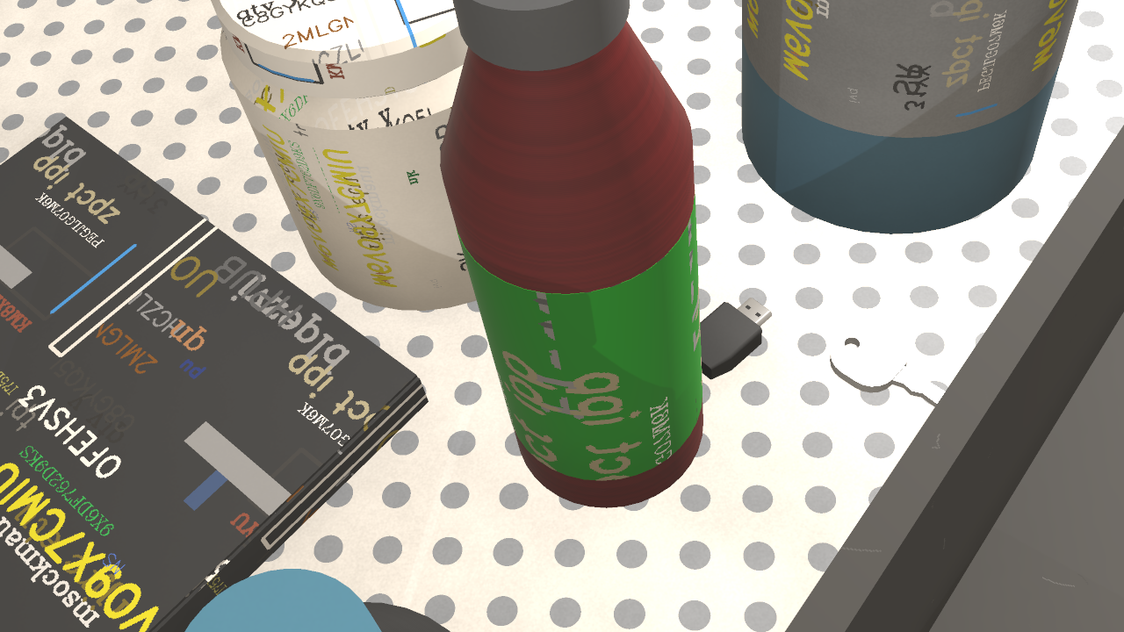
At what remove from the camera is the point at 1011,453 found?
25.0 centimetres

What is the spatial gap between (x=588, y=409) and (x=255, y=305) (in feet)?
0.396

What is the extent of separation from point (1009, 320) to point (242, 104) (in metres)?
0.199

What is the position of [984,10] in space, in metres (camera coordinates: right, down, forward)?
(0.098, -0.071, 0.290)

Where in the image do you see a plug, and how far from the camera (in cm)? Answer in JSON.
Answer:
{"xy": [731, 335], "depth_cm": 33.3}

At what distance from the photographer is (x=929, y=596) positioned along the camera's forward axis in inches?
9.71

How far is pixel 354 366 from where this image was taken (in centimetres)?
33.5

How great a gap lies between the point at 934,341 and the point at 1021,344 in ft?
0.477

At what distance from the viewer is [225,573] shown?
307mm

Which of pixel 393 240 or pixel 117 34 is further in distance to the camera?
pixel 117 34

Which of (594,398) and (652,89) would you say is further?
(594,398)

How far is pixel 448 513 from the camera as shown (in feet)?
1.051

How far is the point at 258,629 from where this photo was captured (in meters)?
0.174

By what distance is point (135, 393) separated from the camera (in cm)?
33.8

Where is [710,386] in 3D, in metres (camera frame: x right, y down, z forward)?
(0.040, 0.019, 0.334)

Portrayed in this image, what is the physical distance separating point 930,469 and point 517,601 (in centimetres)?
14.7

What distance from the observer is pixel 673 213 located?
0.780ft

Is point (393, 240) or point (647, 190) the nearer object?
point (647, 190)
